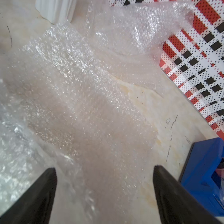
Are my fingertips within 4.7 inches of the blue tape dispenser at pixel (206, 171)? True or false?
Answer:
false
Find the distance between the tall white ribbed vase at pixel (57, 1) and the camera. No need to be exact. Write numbers in words.
Answer:
ten inches
What's the sideways correction so the jaws line up with the tall white ribbed vase at pixel (57, 1)? No need to be exact. Write numbers in words.
Answer:
four inches to the left
Up or down from the gripper's aim in the wrist cam: how far to the tall white ribbed vase at pixel (57, 1)? No need to be exact. Write numbers in words.
Answer:
five inches up
